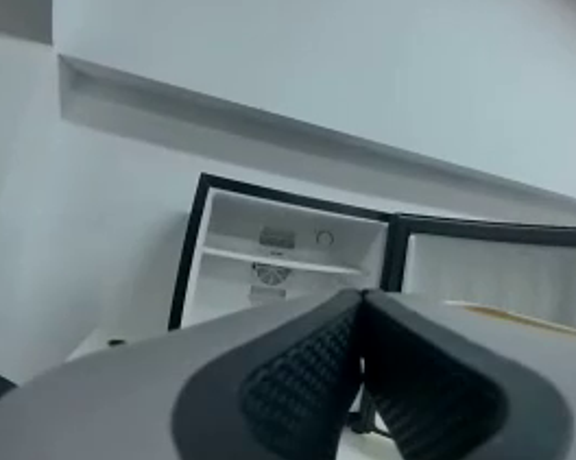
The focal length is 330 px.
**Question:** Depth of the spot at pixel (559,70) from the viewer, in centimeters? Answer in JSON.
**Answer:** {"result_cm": 123.5}

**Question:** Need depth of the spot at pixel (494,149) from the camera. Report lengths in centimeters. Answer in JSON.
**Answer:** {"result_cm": 112.6}

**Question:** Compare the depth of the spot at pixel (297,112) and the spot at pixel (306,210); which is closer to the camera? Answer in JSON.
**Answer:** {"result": "spot at pixel (306,210)"}

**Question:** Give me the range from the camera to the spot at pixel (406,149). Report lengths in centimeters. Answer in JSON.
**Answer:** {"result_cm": 102.9}

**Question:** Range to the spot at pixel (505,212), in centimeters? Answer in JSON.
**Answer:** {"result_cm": 134.8}

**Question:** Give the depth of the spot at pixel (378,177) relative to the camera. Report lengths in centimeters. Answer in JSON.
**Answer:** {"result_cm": 118.0}

